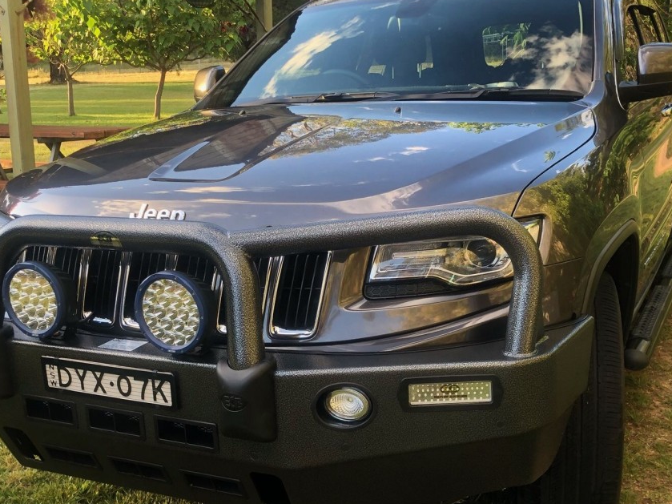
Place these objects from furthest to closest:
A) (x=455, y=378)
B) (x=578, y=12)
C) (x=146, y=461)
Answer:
(x=578, y=12), (x=146, y=461), (x=455, y=378)

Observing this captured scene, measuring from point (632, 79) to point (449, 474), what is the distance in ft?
6.57

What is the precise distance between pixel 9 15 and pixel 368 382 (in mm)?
4972

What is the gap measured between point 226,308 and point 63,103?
38.1 metres

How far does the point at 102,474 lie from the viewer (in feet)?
7.47

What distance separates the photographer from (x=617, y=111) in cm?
288

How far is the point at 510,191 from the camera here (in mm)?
2025

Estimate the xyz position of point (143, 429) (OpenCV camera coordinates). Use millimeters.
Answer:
(-478, 441, 2007)

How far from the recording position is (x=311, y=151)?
2319 mm

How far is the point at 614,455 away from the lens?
90.5 inches

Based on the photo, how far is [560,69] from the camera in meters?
2.99

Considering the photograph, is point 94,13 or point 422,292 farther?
point 94,13

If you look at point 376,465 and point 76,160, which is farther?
point 76,160

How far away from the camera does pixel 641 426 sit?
3.35 metres

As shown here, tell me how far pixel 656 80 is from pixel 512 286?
148 cm

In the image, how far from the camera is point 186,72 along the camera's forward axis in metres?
65.4

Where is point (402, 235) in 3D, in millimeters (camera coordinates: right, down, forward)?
(145, -35, 1765)

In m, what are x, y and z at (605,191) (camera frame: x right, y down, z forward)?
(0.81, -0.18, 2.41)

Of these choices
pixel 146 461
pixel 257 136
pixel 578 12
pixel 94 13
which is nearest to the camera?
pixel 146 461

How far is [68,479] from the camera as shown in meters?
3.08

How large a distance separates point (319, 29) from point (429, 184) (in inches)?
76.4

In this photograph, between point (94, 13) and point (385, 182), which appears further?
point (94, 13)

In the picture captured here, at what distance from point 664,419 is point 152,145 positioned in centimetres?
240
